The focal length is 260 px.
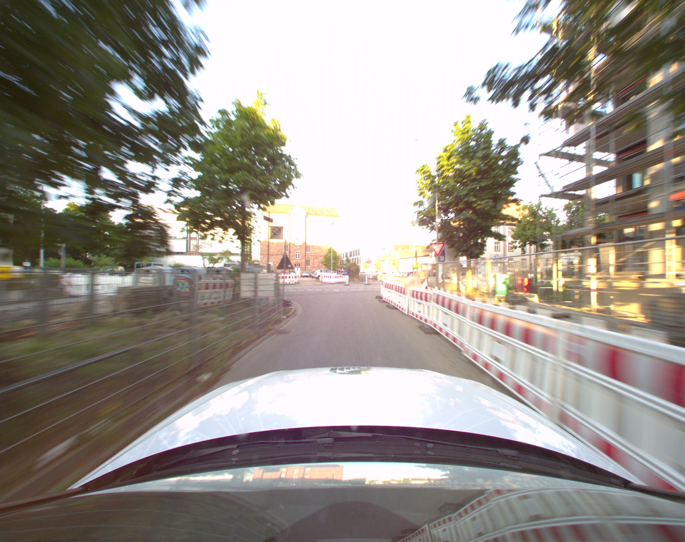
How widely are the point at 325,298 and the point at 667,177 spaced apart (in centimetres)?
1465

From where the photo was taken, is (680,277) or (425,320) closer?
(425,320)

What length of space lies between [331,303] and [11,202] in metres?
11.4

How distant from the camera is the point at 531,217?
4145cm

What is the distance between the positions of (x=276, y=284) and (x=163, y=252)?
4076 mm

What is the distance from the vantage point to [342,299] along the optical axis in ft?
48.4

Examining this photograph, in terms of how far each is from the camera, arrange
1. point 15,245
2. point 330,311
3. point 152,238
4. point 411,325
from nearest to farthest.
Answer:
point 15,245
point 152,238
point 411,325
point 330,311

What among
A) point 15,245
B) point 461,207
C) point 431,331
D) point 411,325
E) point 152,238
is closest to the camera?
point 15,245

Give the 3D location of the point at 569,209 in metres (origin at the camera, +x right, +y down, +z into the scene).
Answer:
(11.37, -3.02, 13.11)

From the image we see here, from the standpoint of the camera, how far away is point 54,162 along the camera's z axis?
175cm

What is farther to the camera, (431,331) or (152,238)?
(431,331)

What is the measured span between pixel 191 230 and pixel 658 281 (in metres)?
16.9

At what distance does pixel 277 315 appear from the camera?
856 cm

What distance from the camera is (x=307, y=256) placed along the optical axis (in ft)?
237

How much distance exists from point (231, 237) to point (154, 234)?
19.4 ft

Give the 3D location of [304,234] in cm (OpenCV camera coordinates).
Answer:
(-1209, -957, 7139)

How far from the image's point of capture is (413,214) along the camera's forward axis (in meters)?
14.6

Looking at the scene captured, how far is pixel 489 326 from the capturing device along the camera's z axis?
393 centimetres

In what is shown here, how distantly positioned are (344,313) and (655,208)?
38.1ft

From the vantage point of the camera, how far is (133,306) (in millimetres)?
7819

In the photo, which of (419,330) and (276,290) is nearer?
(419,330)

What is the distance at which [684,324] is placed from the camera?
12.9ft

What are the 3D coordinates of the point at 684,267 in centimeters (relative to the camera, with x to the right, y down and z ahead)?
(941, -6, 714)
